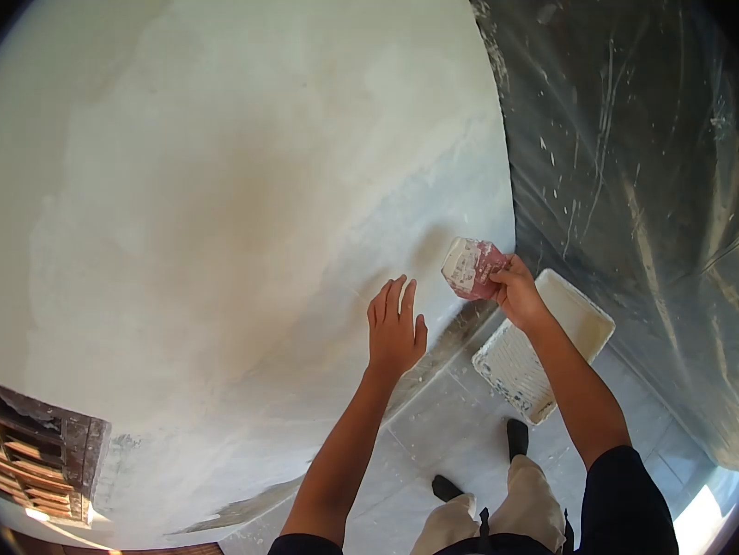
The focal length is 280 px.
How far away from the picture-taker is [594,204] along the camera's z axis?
428 millimetres

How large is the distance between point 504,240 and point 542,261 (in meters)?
0.17

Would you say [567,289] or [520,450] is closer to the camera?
[567,289]

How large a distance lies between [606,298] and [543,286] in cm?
22.2

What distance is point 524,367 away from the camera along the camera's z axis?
676mm

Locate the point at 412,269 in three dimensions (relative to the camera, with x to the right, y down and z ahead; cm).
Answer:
(8.7, -1.6, 56.6)

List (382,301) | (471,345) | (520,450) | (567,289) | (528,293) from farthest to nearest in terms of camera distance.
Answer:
(471,345) → (520,450) → (567,289) → (382,301) → (528,293)

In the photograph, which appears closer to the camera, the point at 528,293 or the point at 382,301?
the point at 528,293

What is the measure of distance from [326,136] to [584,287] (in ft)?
2.70

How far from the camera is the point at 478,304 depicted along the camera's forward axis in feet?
3.31

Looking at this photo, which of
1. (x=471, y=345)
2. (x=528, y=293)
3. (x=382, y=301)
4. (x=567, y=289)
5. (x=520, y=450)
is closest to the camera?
(x=528, y=293)

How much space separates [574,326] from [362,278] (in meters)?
0.66

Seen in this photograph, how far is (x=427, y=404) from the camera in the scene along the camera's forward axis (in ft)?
3.91

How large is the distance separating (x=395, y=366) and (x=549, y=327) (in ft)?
0.78

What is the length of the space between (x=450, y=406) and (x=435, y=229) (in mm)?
940

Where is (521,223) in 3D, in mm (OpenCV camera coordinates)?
(448, -161, 742)

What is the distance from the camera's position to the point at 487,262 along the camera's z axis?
1.421ft

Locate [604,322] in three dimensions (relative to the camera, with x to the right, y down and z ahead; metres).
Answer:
(0.683, 0.126, 0.604)

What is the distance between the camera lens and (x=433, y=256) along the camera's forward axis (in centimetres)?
58.8

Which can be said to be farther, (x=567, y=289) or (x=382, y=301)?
(x=567, y=289)

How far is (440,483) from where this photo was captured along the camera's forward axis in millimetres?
994

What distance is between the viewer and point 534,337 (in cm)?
35.8

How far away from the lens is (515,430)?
0.94m
